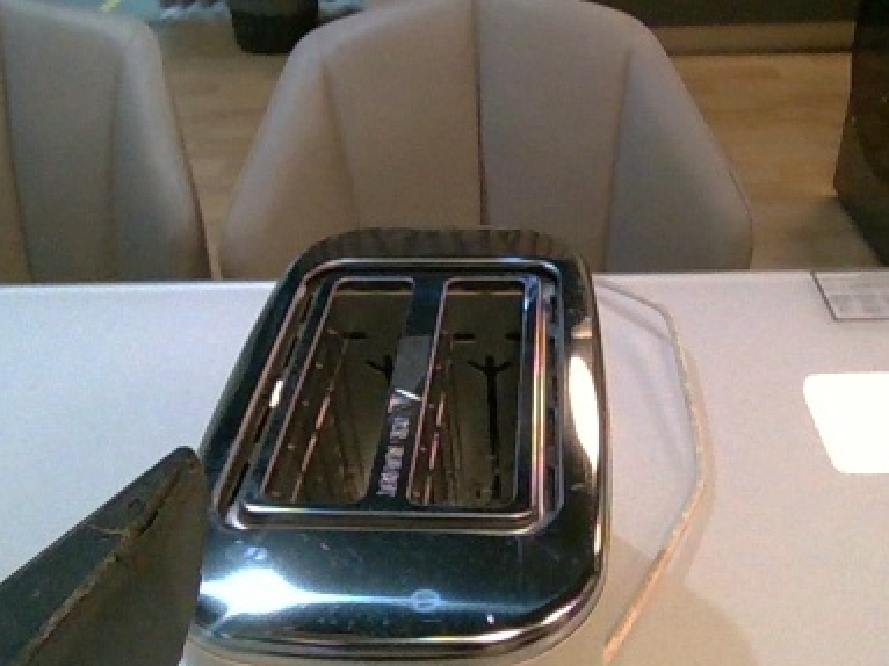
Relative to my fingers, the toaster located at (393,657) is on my left.
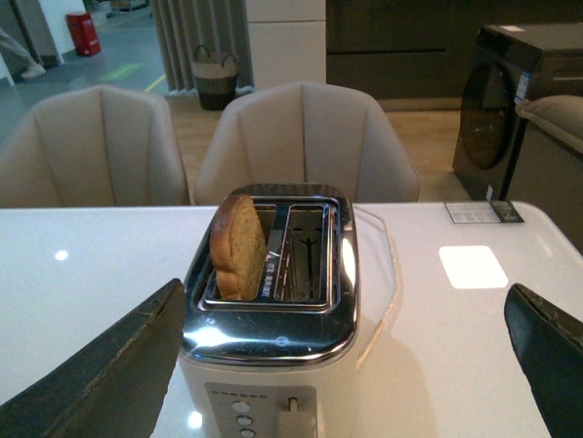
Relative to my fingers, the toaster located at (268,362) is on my left.
